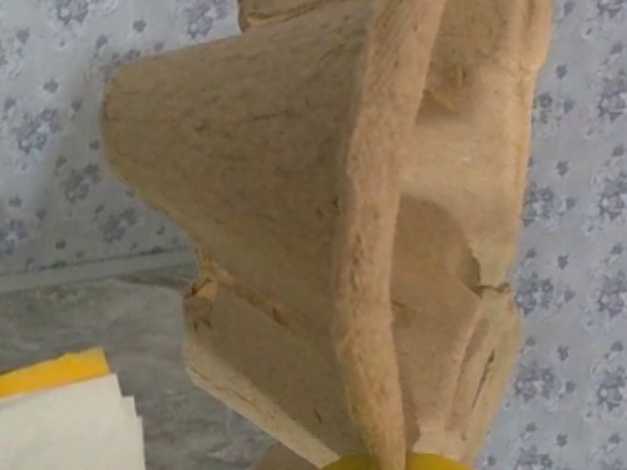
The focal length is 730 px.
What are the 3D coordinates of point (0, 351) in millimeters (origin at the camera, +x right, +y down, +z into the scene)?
(-272, 101, 657)

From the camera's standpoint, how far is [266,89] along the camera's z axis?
0.279 feet

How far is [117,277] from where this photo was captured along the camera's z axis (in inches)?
31.18

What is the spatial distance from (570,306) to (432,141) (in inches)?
21.80

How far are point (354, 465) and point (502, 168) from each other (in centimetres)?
8.7

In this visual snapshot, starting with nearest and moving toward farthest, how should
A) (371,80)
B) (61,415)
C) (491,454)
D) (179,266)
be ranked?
(371,80) → (61,415) → (491,454) → (179,266)

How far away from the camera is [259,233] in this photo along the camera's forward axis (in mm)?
91

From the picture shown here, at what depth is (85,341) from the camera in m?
0.703

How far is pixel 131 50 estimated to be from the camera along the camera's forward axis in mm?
625

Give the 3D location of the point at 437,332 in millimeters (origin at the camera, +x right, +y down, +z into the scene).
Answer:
(24, 19, 137)

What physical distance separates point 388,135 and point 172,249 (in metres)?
0.808

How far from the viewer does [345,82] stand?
0.245ft

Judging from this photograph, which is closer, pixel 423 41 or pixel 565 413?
pixel 423 41

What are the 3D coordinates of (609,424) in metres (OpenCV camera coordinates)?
(0.269, 0.173, 0.638)

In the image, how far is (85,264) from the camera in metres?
0.789

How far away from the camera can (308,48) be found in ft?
0.267

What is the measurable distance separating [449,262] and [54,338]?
610mm

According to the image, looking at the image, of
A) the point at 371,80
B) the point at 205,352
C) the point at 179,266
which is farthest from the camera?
the point at 179,266

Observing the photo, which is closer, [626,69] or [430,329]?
[430,329]

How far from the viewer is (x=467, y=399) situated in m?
0.131

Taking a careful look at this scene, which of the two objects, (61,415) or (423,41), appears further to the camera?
(61,415)

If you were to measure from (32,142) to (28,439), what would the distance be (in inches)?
9.83

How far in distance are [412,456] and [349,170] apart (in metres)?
0.039
